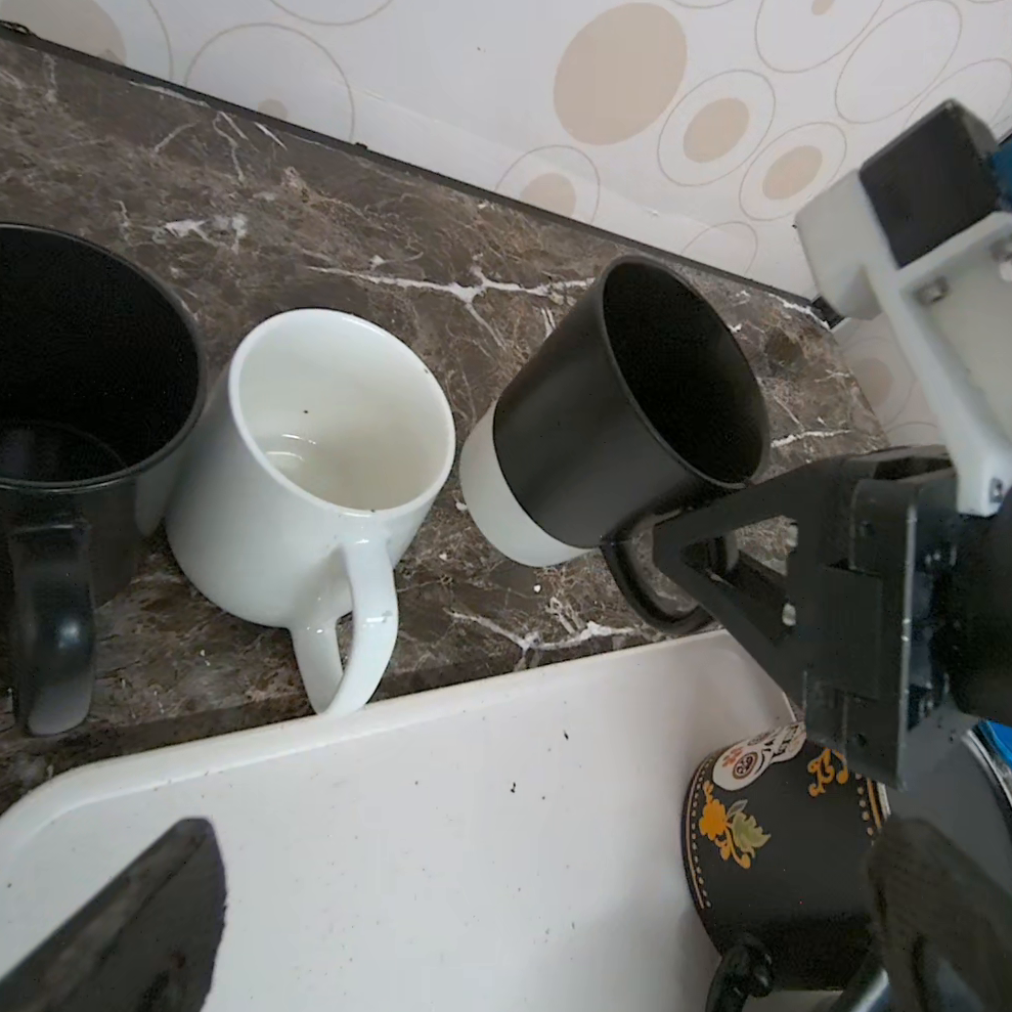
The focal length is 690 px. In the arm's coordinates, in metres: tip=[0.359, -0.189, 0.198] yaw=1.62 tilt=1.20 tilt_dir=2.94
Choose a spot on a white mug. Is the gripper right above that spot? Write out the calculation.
White mug: pixel (318, 387)
Where the gripper would land: (223, 975)
Error right in the image ≈ -0.025 m, after correcting for the viewing angle (in raw pixels, the point is right of the landing spot)
Error up in the image ≈ 0.185 m
Image right, in the arm's axes = (cos(yaw), sin(yaw)) = (cos(1.62), sin(1.62)) = (-0.049, 0.999)
Image up, in the arm's axes = (-sin(yaw), cos(yaw)) = (-0.999, -0.049)
Move = error right × image right + error up × image up = -0.025 × (-0.049, 0.999) + 0.185 × (-0.999, -0.049) = (-0.184, -0.034) m
New position = tip + move = (0.359, -0.189) + (-0.184, -0.034) = (0.175, -0.223) m
Distance to move = √((-0.184)² + (-0.034)²) = 0.187 m
Lined up (within 0.02 m)? 0.187 ≥ 0.02, so no
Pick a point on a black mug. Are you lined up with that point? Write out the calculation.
Black mug: pixel (18, 361)
Where the gripper would land: (223, 975)
Error right in the image ≈ -0.118 m
Error up in the image ≈ 0.151 m
Image right, in the arm's axes = (cos(yaw), sin(yaw)) = (cos(1.62), sin(1.62)) = (-0.049, 0.999)
Image up, in the arm's axes = (-sin(yaw), cos(yaw)) = (-0.999, -0.049)
Move = error right × image right + error up × image up = -0.118 × (-0.049, 0.999) + 0.151 × (-0.999, -0.049) = (-0.145, -0.125) m
New position = tip + move = (0.359, -0.189) + (-0.145, -0.125) = (0.214, -0.314) m
Distance to move = √((-0.145)² + (-0.125)²) = 0.191 m
Lined up (within 0.02 m)? 0.191 ≥ 0.02, so no
